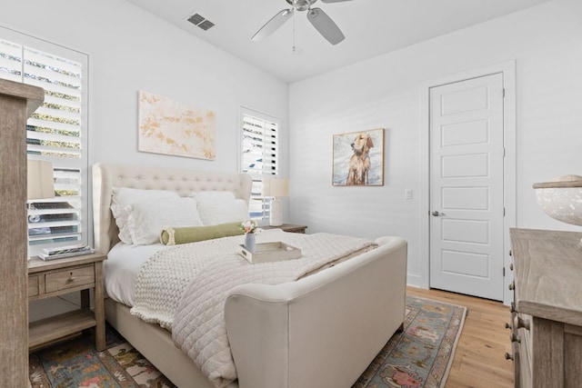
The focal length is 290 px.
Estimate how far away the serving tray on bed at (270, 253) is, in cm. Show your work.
Opposite edges: (240, 254), (300, 249)
True size ≈ 36.3 cm
Apparent size = √((300 - 240)² + (254 - 249)²) = 60 px
Depth = focal length × true size / apparent size = 290 × 36.3 / 60 = 175.4 cm
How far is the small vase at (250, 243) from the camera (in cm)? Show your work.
Opposite edges: (251, 232), (250, 252)
True size ≈ 12.7 cm
Apparent size = √((251 - 250)² + (252 - 232)²) = 20 px
Depth = focal length × true size / apparent size = 290 × 12.7 / 20 = 184.2 cm
